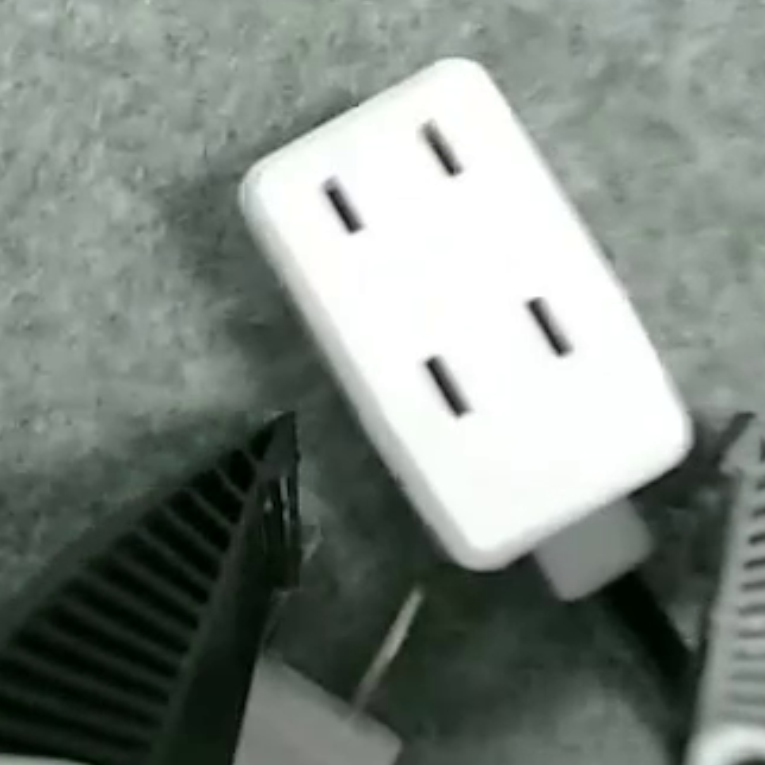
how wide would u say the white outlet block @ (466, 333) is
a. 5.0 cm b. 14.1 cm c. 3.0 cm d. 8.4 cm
c.
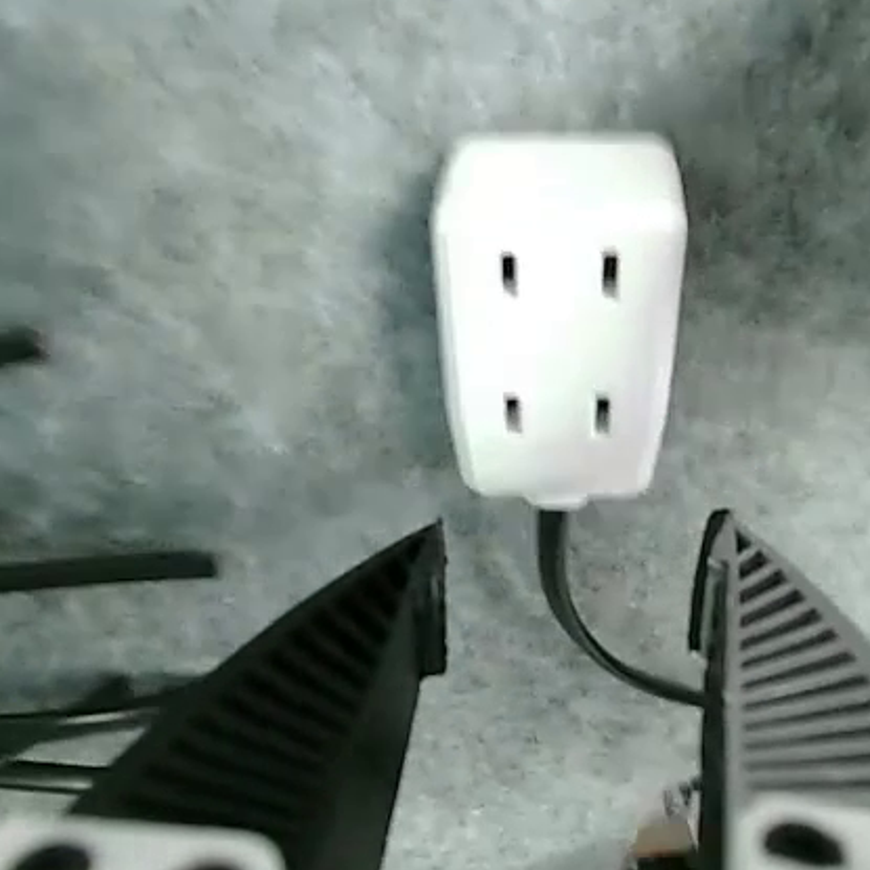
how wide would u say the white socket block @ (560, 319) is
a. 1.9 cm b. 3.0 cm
b.
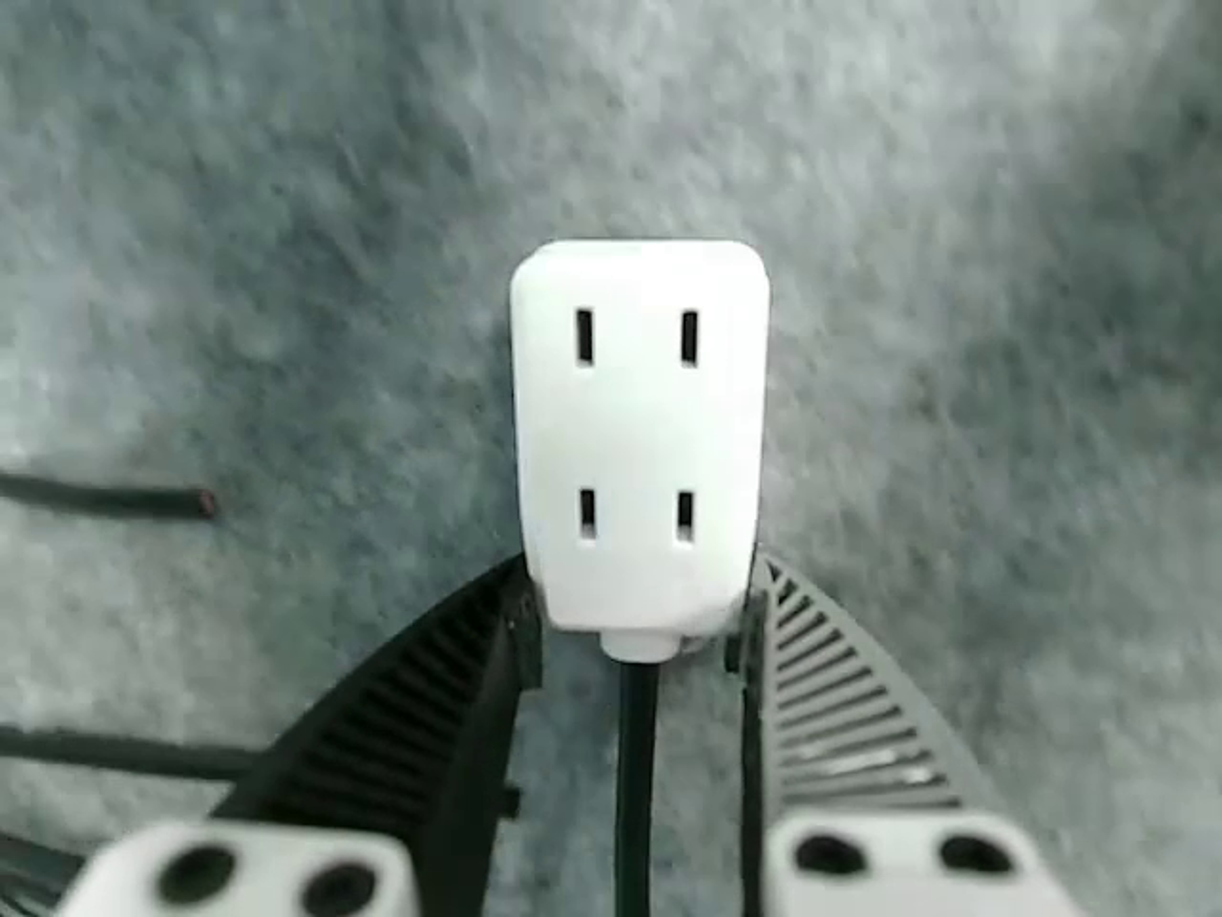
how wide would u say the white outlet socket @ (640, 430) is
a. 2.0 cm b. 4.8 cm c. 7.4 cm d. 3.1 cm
d.
